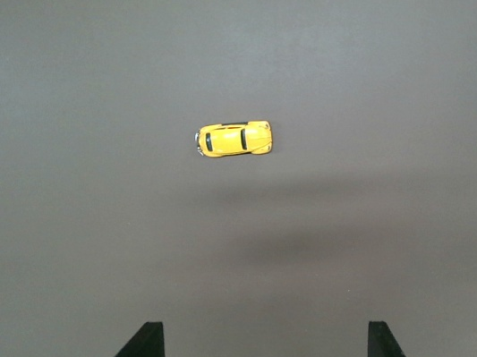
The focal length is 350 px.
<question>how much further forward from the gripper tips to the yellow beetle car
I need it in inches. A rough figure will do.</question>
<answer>approximately 13 inches</answer>
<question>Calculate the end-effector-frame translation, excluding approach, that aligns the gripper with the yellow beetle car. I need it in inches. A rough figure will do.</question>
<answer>3 inches to the left, 4 inches up</answer>
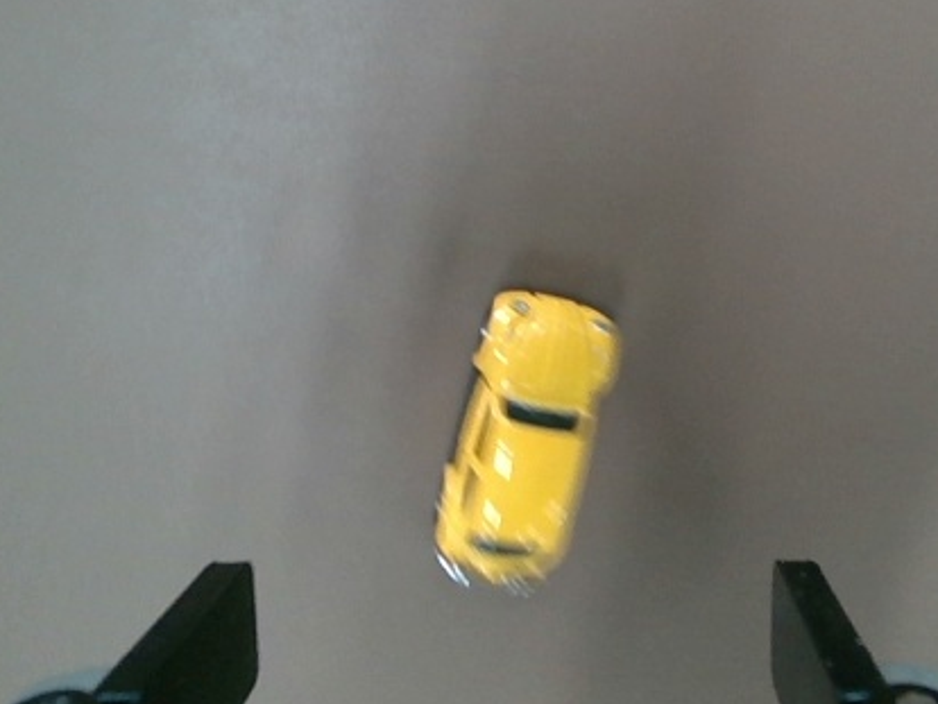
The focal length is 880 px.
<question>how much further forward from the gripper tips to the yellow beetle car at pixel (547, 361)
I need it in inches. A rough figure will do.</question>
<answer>approximately 5 inches</answer>
